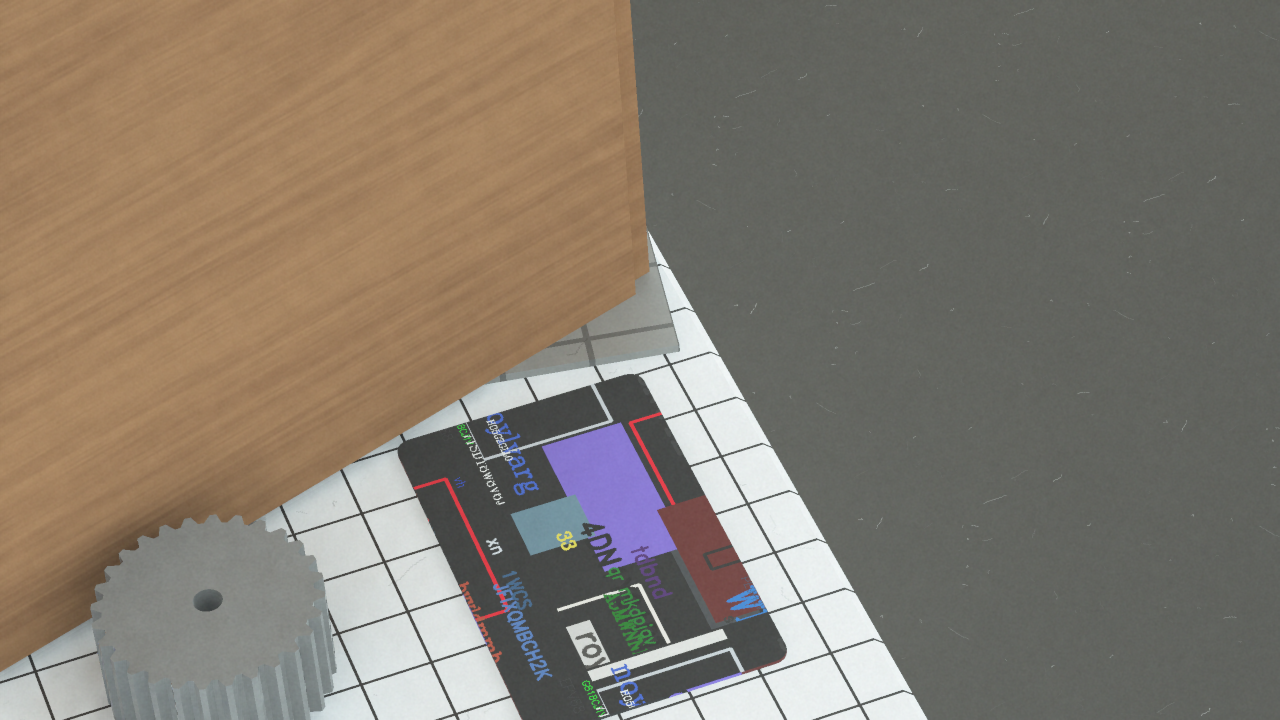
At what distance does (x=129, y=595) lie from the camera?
33.36 inches

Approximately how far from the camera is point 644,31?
243.1cm

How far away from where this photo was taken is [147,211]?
32.20 inches

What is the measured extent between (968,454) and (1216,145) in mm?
264

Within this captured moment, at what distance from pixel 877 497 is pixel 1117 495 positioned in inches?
4.66

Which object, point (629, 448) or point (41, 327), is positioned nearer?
point (41, 327)

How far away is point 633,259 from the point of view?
928mm

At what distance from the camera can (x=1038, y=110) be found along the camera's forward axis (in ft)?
7.77

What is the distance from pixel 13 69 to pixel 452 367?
0.508 ft

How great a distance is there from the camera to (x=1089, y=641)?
6.877ft

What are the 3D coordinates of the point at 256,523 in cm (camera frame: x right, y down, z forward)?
(-7.5, 3.2, 85.9)

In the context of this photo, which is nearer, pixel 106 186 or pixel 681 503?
pixel 106 186

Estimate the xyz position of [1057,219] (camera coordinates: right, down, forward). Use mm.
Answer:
(220, -74, 2306)

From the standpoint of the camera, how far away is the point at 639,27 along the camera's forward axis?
7.986 ft

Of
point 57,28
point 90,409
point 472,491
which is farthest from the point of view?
point 472,491

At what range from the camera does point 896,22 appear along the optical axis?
242.5 cm

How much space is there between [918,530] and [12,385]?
1360 mm
